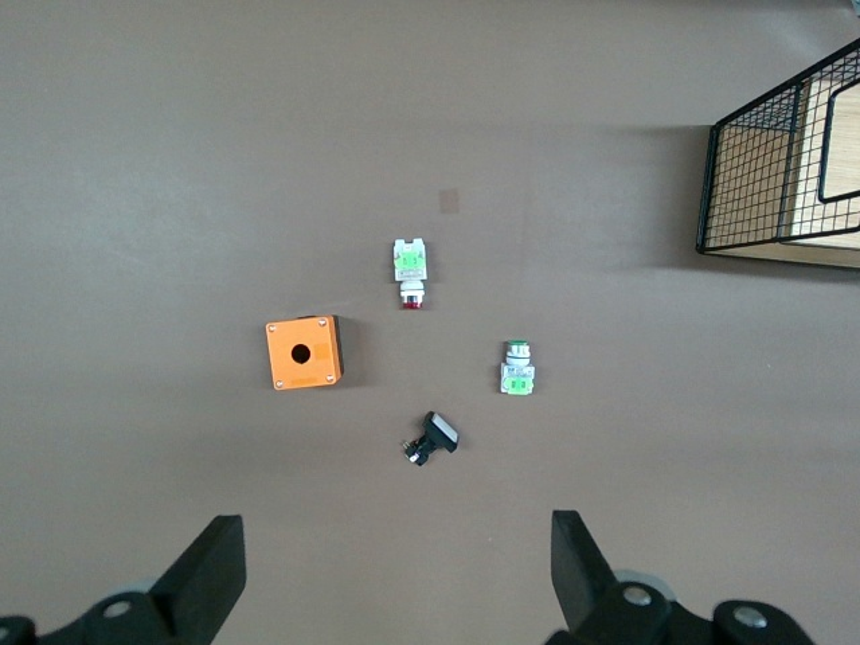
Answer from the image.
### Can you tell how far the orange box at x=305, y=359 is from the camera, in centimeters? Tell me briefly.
In this image, the depth of the orange box at x=305, y=359 is roughly 59.4cm.

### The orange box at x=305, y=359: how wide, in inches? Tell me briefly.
The width of the orange box at x=305, y=359 is 3.1in.

